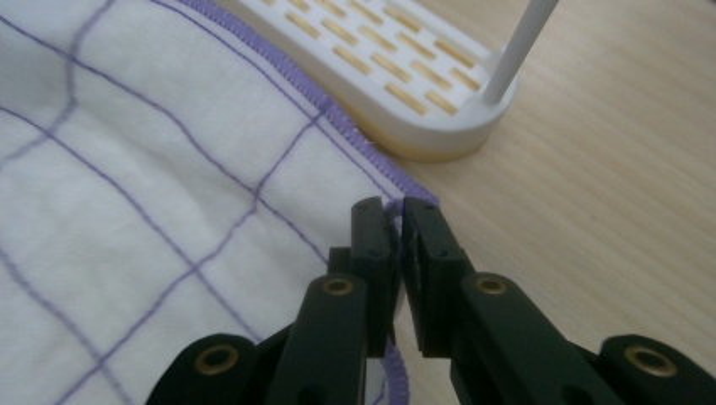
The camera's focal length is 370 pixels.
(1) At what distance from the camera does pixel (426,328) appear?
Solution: 0.076 m.
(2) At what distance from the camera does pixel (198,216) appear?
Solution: 0.140 m.
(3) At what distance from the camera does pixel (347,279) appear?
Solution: 0.070 m.
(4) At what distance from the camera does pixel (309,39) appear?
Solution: 0.158 m.
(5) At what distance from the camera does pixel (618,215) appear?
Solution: 0.156 m.
